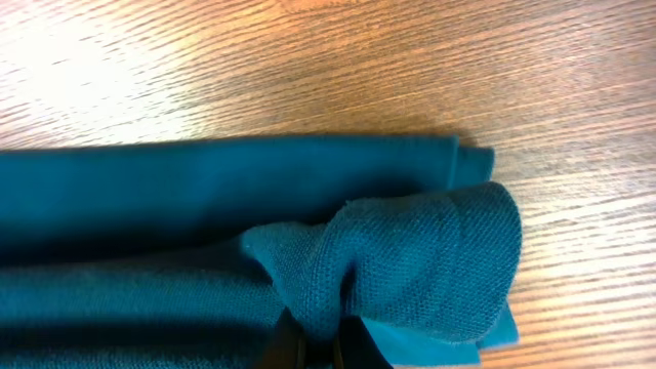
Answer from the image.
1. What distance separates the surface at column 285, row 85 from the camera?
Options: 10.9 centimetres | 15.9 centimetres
15.9 centimetres
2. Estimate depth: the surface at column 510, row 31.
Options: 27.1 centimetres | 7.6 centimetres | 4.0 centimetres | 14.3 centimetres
14.3 centimetres
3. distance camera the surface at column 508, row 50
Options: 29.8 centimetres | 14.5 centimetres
14.5 centimetres
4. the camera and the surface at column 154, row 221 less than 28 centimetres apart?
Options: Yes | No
Yes
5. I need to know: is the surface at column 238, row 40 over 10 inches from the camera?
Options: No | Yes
No
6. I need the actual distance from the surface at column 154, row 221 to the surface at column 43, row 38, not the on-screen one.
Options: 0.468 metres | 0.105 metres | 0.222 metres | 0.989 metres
0.105 metres
